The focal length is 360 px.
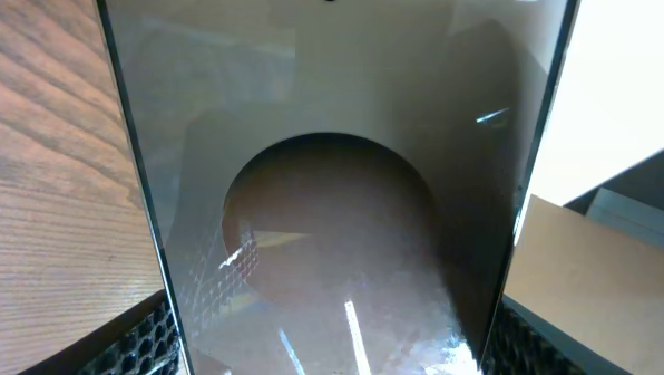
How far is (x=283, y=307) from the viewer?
0.286 ft

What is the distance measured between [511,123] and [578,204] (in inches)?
39.77

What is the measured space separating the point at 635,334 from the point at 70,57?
1083mm

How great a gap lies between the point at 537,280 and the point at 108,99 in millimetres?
964

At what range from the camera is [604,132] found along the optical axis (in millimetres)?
534

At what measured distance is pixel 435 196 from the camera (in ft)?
0.245

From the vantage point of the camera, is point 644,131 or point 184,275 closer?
point 184,275

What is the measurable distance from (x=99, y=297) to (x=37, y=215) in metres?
0.083

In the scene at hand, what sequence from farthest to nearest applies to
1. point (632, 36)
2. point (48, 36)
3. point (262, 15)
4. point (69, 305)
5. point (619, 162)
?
1. point (619, 162)
2. point (632, 36)
3. point (69, 305)
4. point (48, 36)
5. point (262, 15)

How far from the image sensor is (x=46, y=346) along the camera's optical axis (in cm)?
22.0

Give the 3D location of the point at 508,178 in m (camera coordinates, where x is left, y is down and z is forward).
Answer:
(-0.035, -0.002, 0.071)

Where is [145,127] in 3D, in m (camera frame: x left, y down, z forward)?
(0.036, -0.011, 0.069)

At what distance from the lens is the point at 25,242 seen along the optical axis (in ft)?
0.592

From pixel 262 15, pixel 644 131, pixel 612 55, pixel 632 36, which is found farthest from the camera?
pixel 644 131

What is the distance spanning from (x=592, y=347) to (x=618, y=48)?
72.5 centimetres

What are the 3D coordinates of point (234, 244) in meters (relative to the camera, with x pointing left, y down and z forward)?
(0.021, 0.013, 0.080)

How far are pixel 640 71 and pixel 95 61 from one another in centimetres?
51.2

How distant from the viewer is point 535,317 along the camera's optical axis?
0.078m

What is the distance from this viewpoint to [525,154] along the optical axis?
0.225 feet

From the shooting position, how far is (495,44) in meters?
0.062

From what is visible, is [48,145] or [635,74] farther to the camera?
[635,74]

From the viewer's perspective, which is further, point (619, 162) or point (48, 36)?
point (619, 162)

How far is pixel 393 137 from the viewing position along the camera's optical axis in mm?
70
